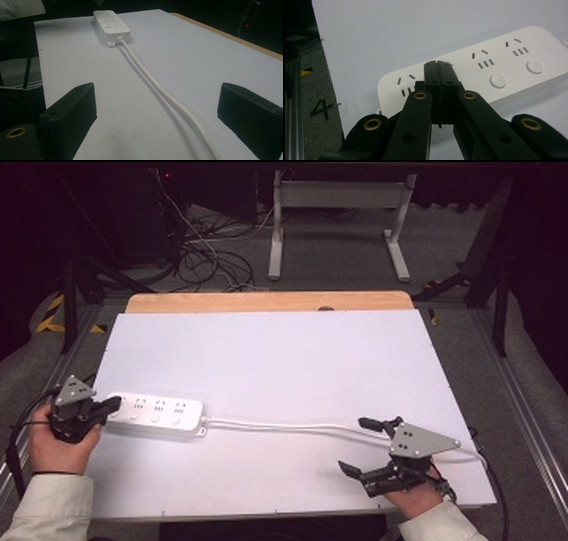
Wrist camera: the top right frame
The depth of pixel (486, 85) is 141 mm.
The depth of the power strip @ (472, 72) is 149 mm.
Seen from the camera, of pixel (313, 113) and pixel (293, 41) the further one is pixel (293, 41).
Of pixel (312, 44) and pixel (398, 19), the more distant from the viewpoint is pixel (312, 44).
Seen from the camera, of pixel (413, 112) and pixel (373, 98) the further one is pixel (373, 98).
